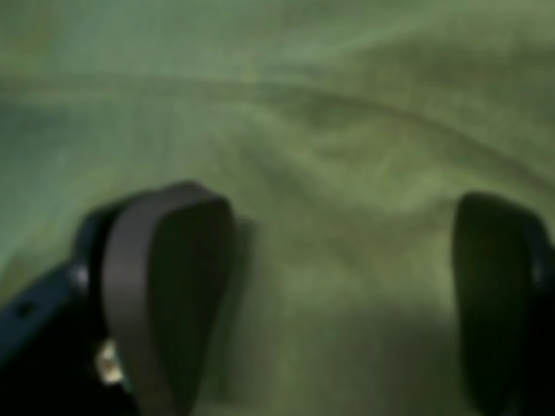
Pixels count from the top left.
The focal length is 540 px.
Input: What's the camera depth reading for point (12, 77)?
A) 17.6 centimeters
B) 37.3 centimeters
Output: A
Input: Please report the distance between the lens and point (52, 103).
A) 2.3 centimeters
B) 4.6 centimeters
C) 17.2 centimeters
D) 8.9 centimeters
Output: C
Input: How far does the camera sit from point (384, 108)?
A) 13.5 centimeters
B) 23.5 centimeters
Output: A
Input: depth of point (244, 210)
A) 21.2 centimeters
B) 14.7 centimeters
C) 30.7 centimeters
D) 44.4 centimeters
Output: B
